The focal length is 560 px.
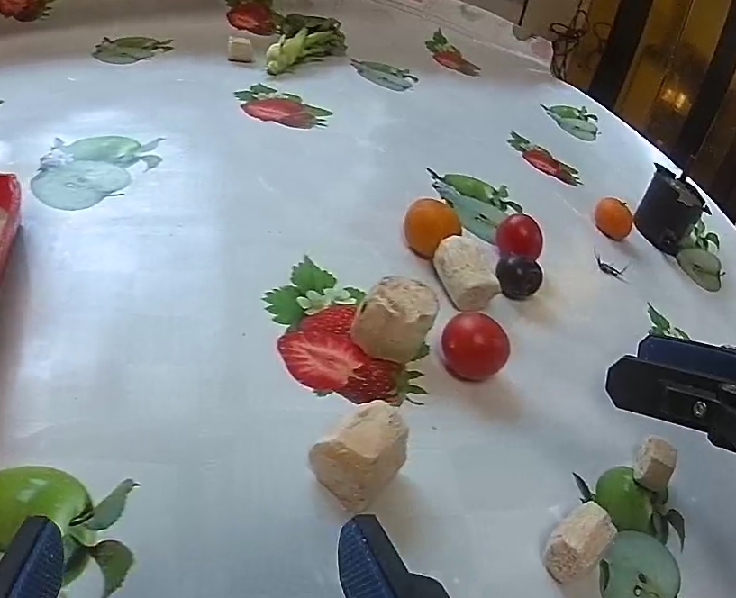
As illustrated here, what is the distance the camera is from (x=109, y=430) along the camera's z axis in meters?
0.185

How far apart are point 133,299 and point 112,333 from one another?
24 millimetres

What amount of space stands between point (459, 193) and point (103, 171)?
0.817 ft

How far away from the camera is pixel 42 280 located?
22.9 cm

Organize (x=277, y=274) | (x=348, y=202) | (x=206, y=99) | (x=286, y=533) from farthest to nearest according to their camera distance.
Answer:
1. (x=206, y=99)
2. (x=348, y=202)
3. (x=277, y=274)
4. (x=286, y=533)

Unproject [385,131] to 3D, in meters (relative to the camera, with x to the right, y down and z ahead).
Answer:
(0.020, -0.140, 0.455)

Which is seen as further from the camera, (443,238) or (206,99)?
(206,99)

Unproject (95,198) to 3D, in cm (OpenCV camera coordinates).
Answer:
(-15.1, -6.2, 28.7)

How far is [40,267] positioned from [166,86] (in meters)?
0.256

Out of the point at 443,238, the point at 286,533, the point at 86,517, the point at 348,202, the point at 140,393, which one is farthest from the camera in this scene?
the point at 348,202

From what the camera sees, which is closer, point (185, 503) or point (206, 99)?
point (185, 503)

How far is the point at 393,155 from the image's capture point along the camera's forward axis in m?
0.422

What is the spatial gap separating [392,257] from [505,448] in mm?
128

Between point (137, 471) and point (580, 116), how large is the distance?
2.301ft

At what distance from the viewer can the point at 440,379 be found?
0.848 feet

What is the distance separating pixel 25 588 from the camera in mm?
72

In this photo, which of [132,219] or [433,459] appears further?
[132,219]

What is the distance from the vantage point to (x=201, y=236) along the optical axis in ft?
0.933

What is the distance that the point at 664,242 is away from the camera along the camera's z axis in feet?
1.542

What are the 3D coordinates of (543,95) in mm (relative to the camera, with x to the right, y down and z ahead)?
(262, -286, 724)

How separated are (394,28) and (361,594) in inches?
28.38

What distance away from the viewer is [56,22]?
50.2 centimetres

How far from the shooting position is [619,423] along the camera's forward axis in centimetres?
28.1
